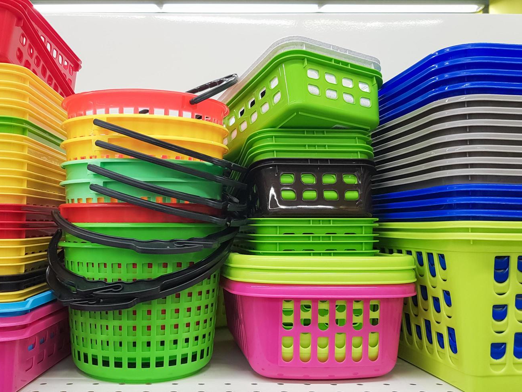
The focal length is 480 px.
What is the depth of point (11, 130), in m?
0.520
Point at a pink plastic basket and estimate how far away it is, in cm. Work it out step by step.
Position in the image: (316, 328)
Edge pixels: (228, 324), (398, 332)
Span in pixels = sqrt((398 - 228)**2 + (332 - 324)**2) = 170 px
Real span ~ 18.5 cm
Depth = focal length * real span / span in pixels = 480 * 18.5 / 170 = 52.2 cm
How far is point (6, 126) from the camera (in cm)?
51.8
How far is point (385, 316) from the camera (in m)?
0.530
